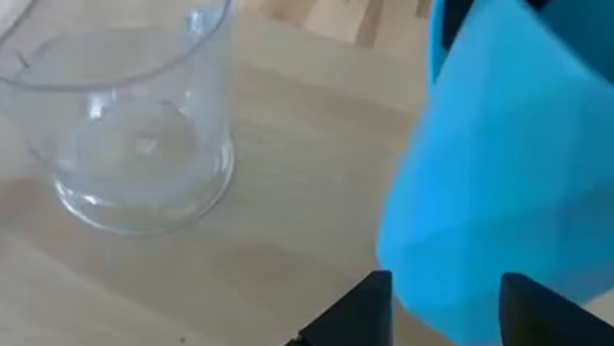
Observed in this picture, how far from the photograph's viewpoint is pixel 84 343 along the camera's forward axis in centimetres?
18.9

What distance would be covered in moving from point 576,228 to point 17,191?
196mm

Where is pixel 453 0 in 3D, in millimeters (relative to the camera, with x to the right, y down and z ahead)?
(41, -47, 144)

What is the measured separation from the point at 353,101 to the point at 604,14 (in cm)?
12.4

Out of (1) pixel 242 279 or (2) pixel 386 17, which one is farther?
(2) pixel 386 17

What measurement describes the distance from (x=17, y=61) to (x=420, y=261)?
0.634ft

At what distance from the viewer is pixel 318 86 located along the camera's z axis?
25.5cm

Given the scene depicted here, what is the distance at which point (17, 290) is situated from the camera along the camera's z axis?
7.75 inches

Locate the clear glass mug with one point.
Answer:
(116, 81)

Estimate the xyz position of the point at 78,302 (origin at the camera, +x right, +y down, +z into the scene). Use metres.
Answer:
(-0.077, 0.045, 0.196)

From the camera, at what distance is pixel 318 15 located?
49.2 cm

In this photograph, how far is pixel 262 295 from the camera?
20.0cm

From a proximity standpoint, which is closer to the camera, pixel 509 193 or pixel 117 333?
pixel 509 193

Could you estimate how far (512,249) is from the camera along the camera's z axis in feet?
0.43

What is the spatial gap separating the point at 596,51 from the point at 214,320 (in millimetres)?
156

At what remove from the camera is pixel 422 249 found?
155mm

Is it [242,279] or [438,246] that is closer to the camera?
[438,246]

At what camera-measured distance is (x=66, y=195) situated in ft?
0.71
